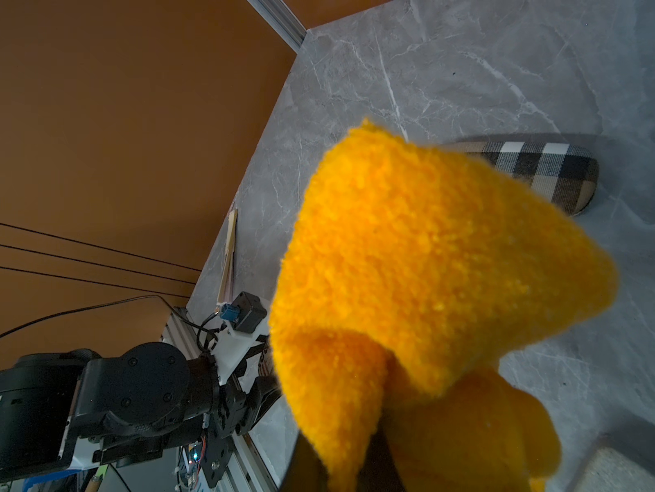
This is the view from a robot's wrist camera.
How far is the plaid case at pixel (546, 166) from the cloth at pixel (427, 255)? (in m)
0.244 meters
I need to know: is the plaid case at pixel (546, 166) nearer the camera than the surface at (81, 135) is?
yes
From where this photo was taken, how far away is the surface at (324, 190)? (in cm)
6.5 centimeters
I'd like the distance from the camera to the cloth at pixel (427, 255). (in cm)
5.5 centimeters
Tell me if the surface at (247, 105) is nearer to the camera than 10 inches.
no
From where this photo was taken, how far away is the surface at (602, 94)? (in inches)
9.3 inches
